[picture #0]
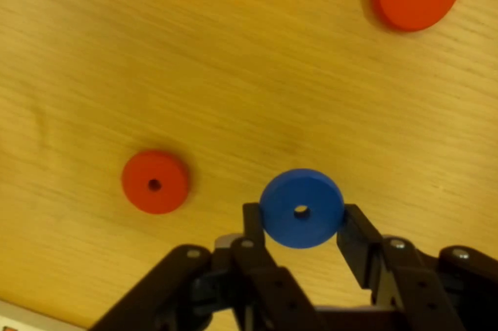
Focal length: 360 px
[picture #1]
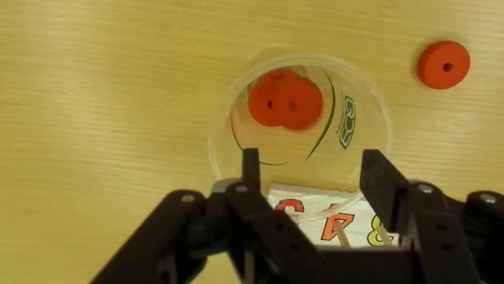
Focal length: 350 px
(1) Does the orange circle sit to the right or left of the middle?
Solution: right
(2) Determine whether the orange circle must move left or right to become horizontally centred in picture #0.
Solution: right
